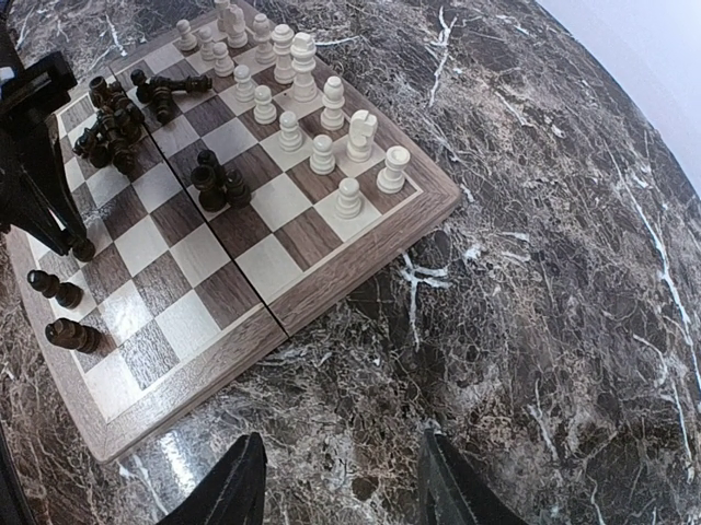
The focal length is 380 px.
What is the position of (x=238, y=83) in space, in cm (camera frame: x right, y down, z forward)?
(-7.3, -12.8, 24.1)

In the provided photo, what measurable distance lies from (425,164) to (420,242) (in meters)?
0.053

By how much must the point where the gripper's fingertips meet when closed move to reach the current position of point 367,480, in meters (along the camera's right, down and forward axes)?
(0.016, 0.078, 0.106)

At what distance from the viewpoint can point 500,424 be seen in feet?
0.698

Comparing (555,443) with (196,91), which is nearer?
(555,443)

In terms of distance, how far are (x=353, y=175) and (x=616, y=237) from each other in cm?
23.3

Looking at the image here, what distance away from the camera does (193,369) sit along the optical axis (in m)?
0.191

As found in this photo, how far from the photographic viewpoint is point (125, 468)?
0.622ft

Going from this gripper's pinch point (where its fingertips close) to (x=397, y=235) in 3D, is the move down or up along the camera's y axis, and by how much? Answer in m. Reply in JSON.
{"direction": "up", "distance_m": 0.068}

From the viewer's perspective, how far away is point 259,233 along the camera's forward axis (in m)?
0.218

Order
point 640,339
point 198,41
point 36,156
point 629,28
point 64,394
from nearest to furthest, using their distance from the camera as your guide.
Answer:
1. point 36,156
2. point 64,394
3. point 640,339
4. point 198,41
5. point 629,28

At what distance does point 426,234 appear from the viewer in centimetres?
25.2

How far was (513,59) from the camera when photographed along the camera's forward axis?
0.323m

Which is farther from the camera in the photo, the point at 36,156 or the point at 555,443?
the point at 555,443

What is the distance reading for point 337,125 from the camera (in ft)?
0.792

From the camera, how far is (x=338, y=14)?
0.327 meters

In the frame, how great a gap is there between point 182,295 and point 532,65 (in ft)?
1.286

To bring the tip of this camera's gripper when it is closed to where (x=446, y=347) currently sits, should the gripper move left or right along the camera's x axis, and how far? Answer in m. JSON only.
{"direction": "right", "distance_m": 0.067}

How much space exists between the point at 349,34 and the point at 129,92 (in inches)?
8.22

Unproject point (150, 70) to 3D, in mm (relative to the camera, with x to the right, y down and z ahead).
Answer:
(-160, -163, 260)

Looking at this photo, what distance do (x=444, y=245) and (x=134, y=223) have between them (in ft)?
0.678

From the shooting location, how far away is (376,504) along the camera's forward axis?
19.4 centimetres

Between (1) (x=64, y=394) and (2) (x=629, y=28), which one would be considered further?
(2) (x=629, y=28)

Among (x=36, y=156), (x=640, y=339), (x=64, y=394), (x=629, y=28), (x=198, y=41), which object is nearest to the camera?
(x=36, y=156)

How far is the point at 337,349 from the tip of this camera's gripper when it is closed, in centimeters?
13.1

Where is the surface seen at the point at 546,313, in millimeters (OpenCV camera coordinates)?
(146, 36, 238)

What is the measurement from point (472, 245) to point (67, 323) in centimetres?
25.8
